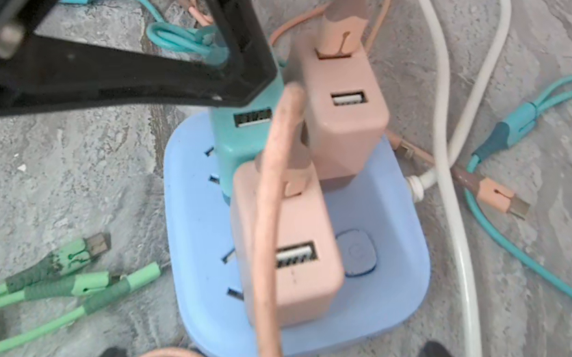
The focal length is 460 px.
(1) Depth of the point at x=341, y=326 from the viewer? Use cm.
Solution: The depth is 17.1 centimeters.
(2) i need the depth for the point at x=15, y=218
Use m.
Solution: Somewhere near 0.203 meters.
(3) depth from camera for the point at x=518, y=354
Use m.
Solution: It's 0.204 meters away.
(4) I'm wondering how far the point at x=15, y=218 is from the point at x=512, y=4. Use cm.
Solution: approx 29.9 centimeters
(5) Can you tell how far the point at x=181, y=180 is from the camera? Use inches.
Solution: Its depth is about 7.3 inches.
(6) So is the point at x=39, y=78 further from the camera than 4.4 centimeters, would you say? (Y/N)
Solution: Y
